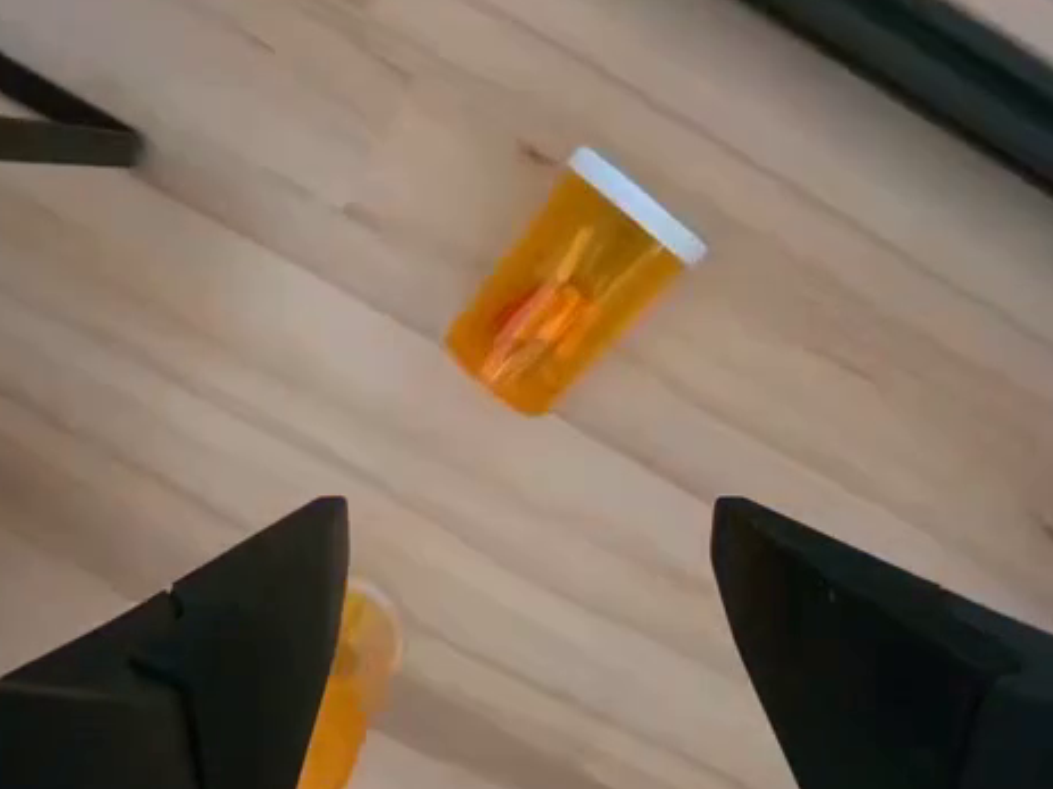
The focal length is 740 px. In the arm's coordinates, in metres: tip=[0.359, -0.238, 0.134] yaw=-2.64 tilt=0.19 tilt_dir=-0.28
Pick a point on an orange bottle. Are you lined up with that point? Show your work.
Orange bottle: at (560, 292)
Where the gripper would land: (556, 373)
Offset right in the image ~ 0.000 m
Offset up in the image ~ 0.024 m
Image right, in the arm's axes = (cos(yaw), sin(yaw)) = (cos(-2.64), sin(-2.64)) = (-0.877, -0.481)
Image up, in the arm's axes = (-sin(yaw), cos(yaw)) = (0.481, -0.877)
Move = offset right * image right + offset up * image up = 0.000 * (-0.877, -0.481) + 0.024 * (0.481, -0.877) = (0.012, -0.021) m
New position = tip + move = (0.359, -0.238) + (0.012, -0.021) = (0.371, -0.259) m
Distance to move = sqrt(0.012**2 + (-0.021)**2) = 0.024 m
Lined up (within 0.02 m)? 0.024 >= 0.02, so no
